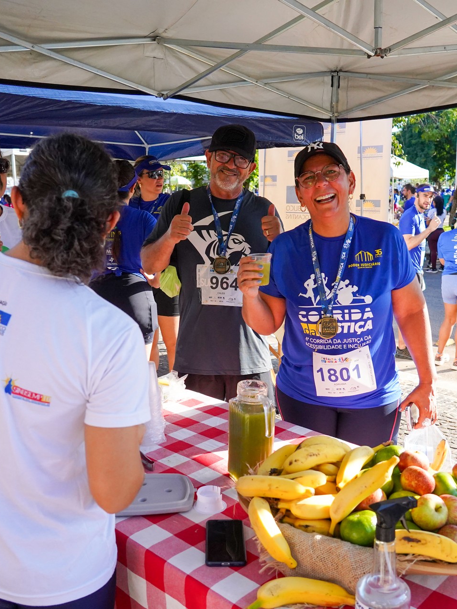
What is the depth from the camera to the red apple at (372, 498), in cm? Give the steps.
Opposite edges: (353, 510), (384, 493)
Real size parallel to the image plane ≈ 8.2 cm
Size in the image = √((384 − 353)² + (510 − 493)²) = 35 px
Focal length ≈ 570 px
Depth = focal length × real size ÷ size in the image = 570 × 8.2 ÷ 35 = 133.5 cm
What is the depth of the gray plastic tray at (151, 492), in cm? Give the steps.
Opposite edges: (117, 513), (191, 508)
Real size parallel to the image plane ≈ 21.1 cm
Size in the image = √((191 − 117)² + (513 − 508)²) = 74 px
Depth = focal length × real size ÷ size in the image = 570 × 21.1 ÷ 74 = 162.5 cm
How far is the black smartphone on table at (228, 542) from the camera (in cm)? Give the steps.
Opposite edges: (225, 519), (225, 566)
Real size parallel to the image plane ≈ 11.5 cm
Size in the image = 566 − 519 = 47 px
Depth = focal length × real size ÷ size in the image = 570 × 11.5 ÷ 47 = 139.5 cm
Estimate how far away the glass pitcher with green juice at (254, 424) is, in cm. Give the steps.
Opposite edges: (248, 379), (247, 474)
Real size parallel to the image plane ≈ 29.6 cm
Size in the image = √((248 − 247)² + (474 − 379)²) = 95 px
Depth = focal length × real size ÷ size in the image = 570 × 29.6 ÷ 95 = 177.6 cm
